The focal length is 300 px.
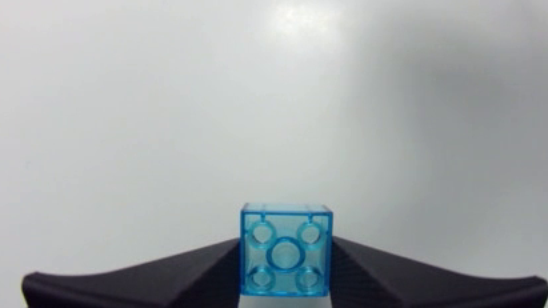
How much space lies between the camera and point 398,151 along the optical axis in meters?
0.145

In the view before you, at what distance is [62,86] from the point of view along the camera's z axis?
0.173 metres

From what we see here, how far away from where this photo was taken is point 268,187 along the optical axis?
0.147m

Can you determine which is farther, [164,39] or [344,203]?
[164,39]

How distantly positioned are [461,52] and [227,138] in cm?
14.8

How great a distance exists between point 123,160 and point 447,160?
0.178 meters

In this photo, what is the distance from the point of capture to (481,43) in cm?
15.1

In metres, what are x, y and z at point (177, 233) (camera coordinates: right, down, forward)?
(-0.050, 0.041, 0.147)

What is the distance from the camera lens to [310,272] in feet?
0.322

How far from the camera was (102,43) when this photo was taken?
0.575ft

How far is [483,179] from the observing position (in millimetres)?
137

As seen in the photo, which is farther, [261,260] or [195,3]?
[195,3]

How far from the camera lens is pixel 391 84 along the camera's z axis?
151 mm

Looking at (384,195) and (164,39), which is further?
(164,39)

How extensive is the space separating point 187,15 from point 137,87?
5.4 centimetres

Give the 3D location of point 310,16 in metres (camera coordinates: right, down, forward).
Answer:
(0.020, -0.080, 0.163)

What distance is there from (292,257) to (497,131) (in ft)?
0.453
